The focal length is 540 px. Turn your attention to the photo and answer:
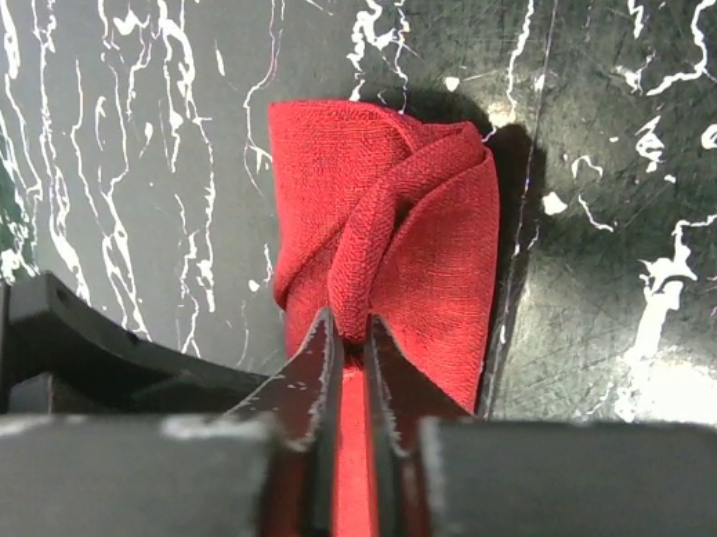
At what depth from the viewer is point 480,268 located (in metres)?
0.164

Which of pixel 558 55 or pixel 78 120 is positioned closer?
pixel 558 55

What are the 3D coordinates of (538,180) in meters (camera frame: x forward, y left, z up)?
(0.161, -0.054, 0.027)

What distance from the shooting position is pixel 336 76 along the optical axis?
189 millimetres

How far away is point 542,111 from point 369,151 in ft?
0.169

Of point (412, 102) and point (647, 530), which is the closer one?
point (647, 530)

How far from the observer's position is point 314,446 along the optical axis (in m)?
0.077

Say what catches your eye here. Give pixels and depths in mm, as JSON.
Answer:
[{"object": "cloth", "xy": [440, 236], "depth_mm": 157}]

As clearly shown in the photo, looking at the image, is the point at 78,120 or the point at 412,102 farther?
the point at 78,120

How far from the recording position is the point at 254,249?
236mm

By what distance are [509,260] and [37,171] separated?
0.288m

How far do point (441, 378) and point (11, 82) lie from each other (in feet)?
0.988

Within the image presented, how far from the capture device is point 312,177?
6.84 inches

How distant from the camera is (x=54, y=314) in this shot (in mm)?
160

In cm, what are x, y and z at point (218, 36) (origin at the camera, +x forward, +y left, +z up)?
(21.4, 5.6, 9.3)

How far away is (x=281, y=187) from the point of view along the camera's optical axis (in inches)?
7.43

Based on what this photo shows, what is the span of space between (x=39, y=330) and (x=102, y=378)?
28 millimetres

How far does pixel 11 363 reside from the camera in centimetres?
14.8
